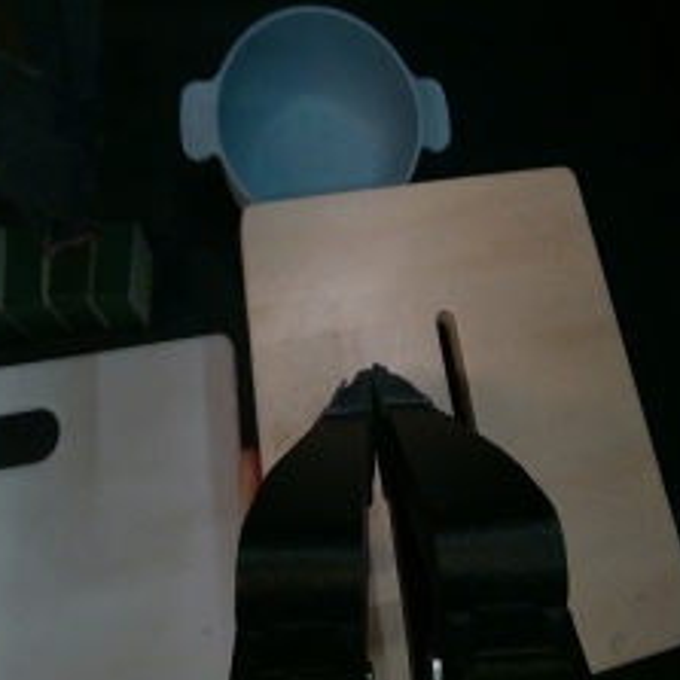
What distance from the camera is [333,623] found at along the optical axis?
0.235ft

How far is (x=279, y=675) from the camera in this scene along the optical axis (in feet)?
0.223

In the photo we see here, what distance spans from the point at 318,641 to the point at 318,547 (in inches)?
0.40

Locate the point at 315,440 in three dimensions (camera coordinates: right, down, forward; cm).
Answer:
(-0.5, 1.5, 9.7)

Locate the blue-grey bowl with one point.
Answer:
(312, 108)

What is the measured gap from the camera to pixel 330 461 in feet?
0.296

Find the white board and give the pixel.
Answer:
[111, 483]

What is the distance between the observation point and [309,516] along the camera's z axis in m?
0.077

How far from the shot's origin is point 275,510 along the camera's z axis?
7.8cm

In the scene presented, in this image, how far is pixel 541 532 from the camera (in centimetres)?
7.2

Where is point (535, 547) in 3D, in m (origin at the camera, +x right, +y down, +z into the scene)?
(0.029, 0.023, 0.071)

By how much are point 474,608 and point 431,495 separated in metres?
0.015

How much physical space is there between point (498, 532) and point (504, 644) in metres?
0.012

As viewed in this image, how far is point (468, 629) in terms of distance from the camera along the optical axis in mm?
70

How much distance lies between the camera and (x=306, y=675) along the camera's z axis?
6.8 centimetres
